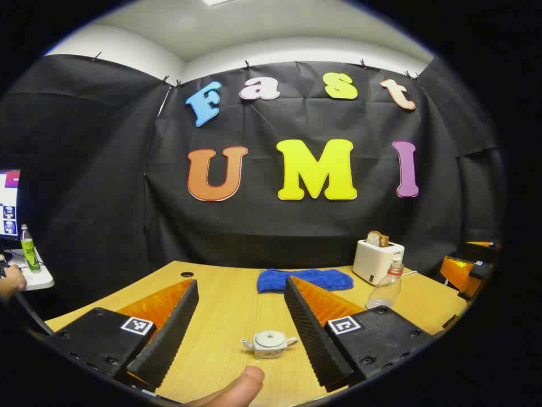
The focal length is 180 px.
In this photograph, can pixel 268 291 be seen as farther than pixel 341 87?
No

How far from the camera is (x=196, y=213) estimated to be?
2.537 ft

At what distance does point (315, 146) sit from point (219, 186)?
47.7 cm

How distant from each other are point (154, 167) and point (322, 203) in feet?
2.789

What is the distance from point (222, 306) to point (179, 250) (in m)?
0.503

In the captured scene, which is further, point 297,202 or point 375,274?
point 297,202

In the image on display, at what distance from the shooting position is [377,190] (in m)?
0.689

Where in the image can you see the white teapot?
[270,344]

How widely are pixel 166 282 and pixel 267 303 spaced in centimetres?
36.2

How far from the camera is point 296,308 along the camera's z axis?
104mm

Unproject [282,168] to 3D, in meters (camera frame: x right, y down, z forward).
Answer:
(0.050, -0.171, 0.760)

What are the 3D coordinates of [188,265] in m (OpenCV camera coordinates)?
(-0.366, 0.324, 0.710)

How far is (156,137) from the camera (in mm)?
820

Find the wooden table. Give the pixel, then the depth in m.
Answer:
(223, 305), 0.426 m

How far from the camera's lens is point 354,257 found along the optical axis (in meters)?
0.715

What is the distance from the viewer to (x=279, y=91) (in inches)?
31.43

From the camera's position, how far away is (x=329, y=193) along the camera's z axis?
2.369ft

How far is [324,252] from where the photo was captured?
28.28 inches

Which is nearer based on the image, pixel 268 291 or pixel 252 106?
pixel 268 291
